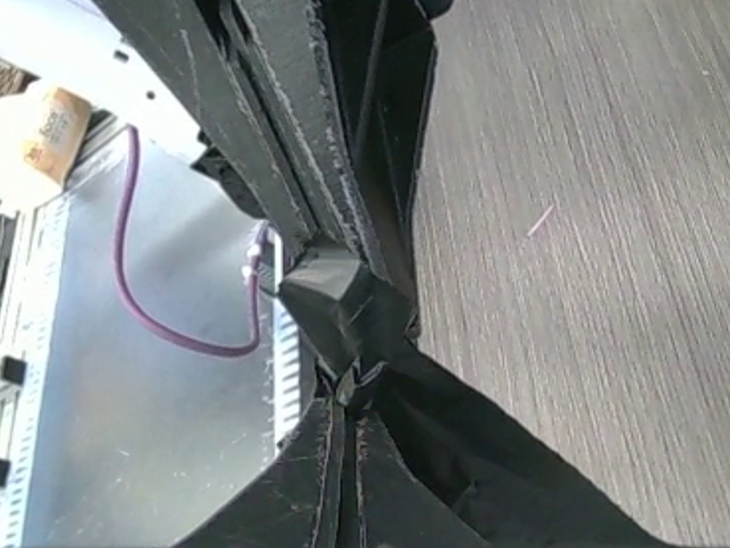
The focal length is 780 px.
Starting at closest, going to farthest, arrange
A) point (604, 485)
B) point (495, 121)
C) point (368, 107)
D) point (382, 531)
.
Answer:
point (382, 531) → point (368, 107) → point (604, 485) → point (495, 121)

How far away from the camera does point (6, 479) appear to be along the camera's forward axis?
76.7 cm

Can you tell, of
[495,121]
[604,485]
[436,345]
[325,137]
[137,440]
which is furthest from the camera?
[137,440]

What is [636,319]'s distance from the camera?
0.42 m

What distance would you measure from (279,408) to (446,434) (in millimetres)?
424

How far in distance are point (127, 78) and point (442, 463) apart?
380mm

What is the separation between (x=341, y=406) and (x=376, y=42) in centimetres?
8.0

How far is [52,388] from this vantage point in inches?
31.24

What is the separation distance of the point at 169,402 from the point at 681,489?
0.43 meters

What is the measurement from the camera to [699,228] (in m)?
0.42

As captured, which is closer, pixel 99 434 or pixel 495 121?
pixel 495 121

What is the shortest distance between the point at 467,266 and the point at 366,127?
1.154 ft

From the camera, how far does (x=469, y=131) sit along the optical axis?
56.3 centimetres

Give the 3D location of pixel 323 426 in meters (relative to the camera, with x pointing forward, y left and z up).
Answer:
(0.125, 0.007, -0.025)

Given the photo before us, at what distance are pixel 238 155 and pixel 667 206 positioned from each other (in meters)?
0.35

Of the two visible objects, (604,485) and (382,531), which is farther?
(604,485)

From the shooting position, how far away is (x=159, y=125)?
19.06 inches

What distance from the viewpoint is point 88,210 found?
2.944 feet

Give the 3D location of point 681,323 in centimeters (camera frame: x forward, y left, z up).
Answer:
(40.7, -16.6, -2.6)

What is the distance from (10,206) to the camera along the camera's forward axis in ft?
3.25

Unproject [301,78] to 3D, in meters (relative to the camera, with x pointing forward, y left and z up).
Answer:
(0.144, 0.012, 0.036)

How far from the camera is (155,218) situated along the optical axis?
797 millimetres

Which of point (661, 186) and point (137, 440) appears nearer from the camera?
point (661, 186)
